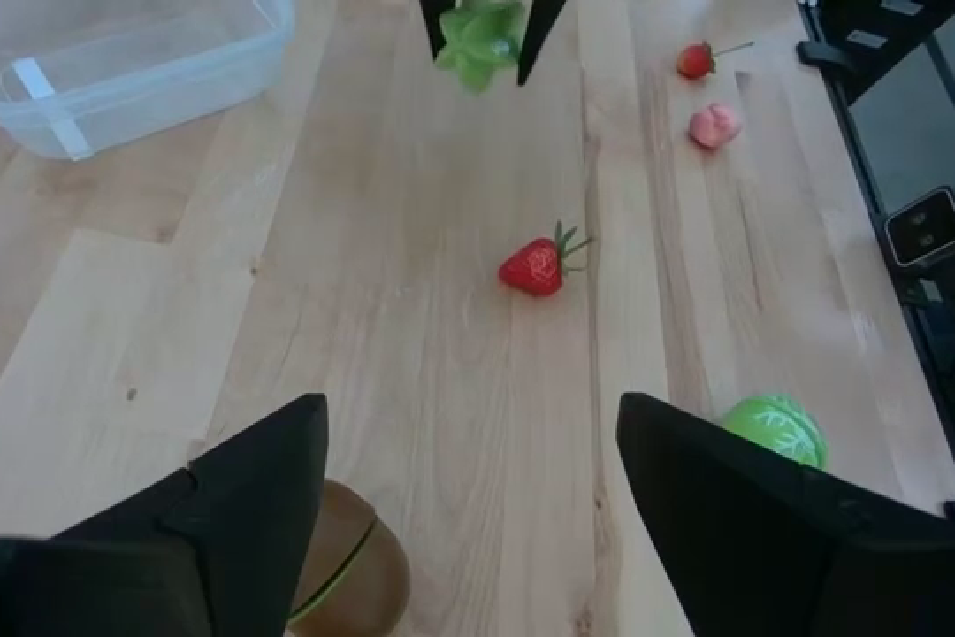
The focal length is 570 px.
To stack the brown toy kiwi located at x=354, y=586 on top of the strawberry located at x=534, y=271, which way across the picture must the brown toy kiwi located at x=354, y=586 be moved, right or left?
A. right
B. left
A.

If a person looks straight into the lens, is the brown toy kiwi located at x=354, y=586 on their right side relative to the strawberry located at x=534, y=271?
A. yes
B. no
A.

Would the brown toy kiwi located at x=354, y=586 take up less of the picture if it were relocated to the strawberry located at x=534, y=271's position?
A. no
B. yes
B.

Would a camera move just long enough to touch the strawberry located at x=534, y=271 be too short to touch the brown toy kiwi located at x=354, y=586?
A. yes
B. no
B.

Scanning the photo bottom row first and moving up, which gets encountered later, the strawberry located at x=534, y=271 or the brown toy kiwi located at x=354, y=586?
A. the brown toy kiwi
B. the strawberry
B.

